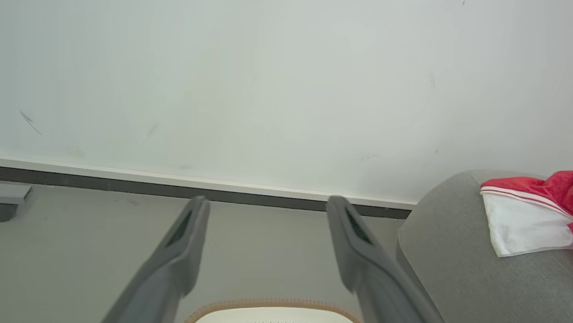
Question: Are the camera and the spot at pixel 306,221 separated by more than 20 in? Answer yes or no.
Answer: Yes.

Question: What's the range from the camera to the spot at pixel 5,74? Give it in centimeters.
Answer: 55.7 cm.

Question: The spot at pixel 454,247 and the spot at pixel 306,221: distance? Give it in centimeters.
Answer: 39.1 cm.

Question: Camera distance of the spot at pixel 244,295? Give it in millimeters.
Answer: 595 mm.

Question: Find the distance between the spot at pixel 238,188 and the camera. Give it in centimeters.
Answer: 80.9 cm.

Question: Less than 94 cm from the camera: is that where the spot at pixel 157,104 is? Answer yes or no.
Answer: Yes.

